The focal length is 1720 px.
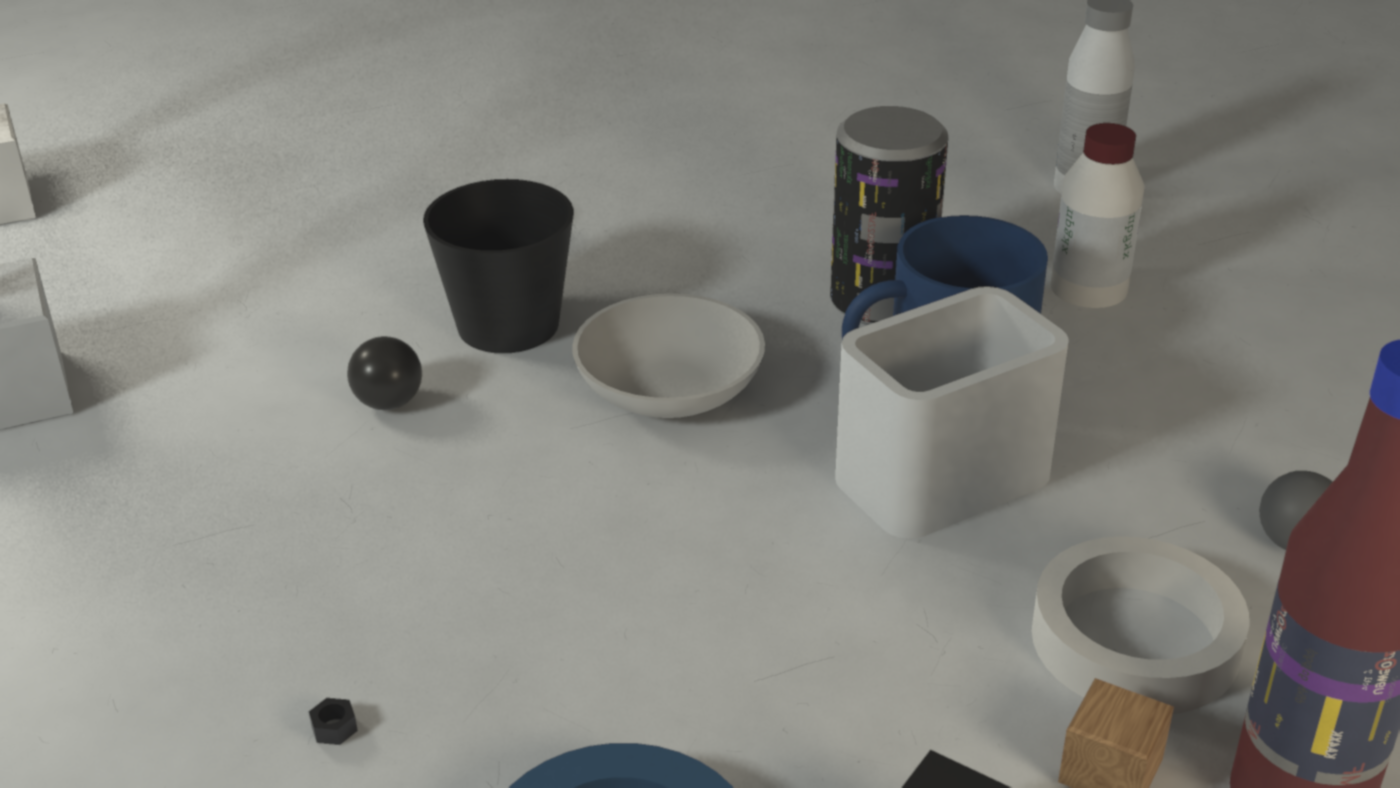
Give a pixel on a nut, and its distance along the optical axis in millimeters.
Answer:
(330, 713), 797 millimeters

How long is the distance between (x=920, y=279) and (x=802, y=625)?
222mm

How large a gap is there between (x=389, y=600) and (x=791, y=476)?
0.750 ft

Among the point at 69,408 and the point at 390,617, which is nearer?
the point at 390,617

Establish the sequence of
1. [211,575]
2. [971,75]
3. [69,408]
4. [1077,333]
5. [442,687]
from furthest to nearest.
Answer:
[971,75], [1077,333], [69,408], [211,575], [442,687]

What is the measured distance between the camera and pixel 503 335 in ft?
3.395

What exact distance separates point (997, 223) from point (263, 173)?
21.32 inches

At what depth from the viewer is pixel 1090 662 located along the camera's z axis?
793mm

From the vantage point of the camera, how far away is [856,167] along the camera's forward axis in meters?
1.007

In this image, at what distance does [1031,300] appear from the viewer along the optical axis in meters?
0.965

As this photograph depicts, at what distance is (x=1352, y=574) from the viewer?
65.4 centimetres

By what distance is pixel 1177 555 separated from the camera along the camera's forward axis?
2.794 feet

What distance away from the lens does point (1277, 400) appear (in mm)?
999

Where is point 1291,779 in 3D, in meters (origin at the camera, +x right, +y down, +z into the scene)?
(0.246, 0.160, 0.716)

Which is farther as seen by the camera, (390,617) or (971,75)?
(971,75)

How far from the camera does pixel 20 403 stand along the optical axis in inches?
38.58

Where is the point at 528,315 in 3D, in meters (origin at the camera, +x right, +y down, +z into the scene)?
(-0.102, -0.047, 1.029)

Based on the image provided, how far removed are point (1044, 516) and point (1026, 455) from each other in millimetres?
34
